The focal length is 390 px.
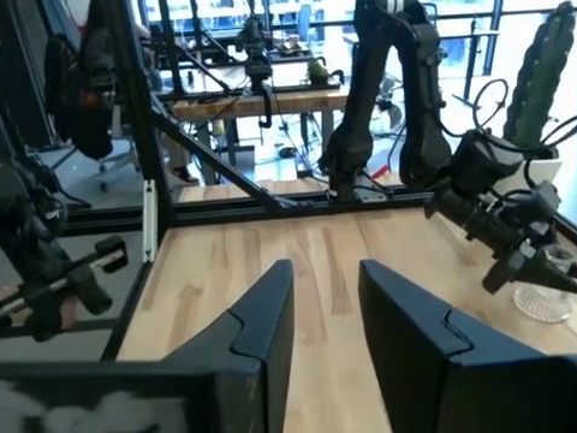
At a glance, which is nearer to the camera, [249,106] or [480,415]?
[480,415]

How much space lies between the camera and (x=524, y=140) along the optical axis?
0.63 meters

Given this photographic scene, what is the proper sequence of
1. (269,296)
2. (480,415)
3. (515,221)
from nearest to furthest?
(480,415)
(269,296)
(515,221)

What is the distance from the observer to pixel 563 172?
9.146ft

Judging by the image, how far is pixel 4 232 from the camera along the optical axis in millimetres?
464

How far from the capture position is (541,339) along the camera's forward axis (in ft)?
1.59

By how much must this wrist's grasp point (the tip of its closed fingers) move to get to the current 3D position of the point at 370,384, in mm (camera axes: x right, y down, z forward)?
(82, 175, 341)

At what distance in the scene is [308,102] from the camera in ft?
5.76

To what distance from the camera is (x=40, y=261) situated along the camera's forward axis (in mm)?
480

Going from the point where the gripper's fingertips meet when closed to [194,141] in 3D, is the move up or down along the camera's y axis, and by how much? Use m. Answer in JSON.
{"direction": "up", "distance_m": 0.154}

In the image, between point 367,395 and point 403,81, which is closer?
point 367,395

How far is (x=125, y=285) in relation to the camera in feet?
2.10

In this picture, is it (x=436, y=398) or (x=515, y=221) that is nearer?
(x=436, y=398)

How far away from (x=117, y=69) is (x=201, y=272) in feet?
1.17

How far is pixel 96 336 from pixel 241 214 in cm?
34.1

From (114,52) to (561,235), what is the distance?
0.82 m

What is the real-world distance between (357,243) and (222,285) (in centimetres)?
24.6

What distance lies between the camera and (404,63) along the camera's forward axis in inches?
21.07

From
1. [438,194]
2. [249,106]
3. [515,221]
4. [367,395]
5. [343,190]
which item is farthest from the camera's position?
[249,106]

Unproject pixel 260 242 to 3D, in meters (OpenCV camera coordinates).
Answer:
(-0.051, 0.047, 0.721)

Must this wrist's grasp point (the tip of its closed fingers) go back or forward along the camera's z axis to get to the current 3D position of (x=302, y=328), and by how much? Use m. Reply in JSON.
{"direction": "forward", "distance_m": 0.422}

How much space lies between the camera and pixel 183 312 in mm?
574

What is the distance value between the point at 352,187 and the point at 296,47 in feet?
4.98

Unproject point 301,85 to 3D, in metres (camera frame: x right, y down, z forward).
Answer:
(0.061, -0.622, 1.862)

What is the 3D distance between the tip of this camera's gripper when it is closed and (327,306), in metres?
0.47

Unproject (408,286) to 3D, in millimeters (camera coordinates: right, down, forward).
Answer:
(26, 15, 86)

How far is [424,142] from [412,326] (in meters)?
0.50
